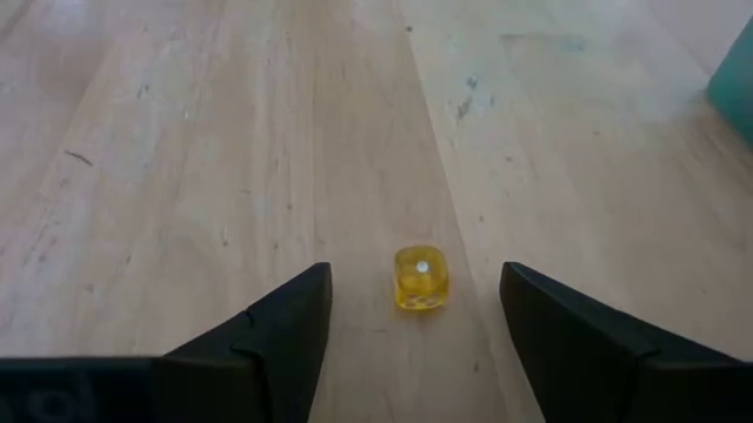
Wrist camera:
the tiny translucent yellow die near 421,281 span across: 1.4 cm.
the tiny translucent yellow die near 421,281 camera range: 10.3 cm.
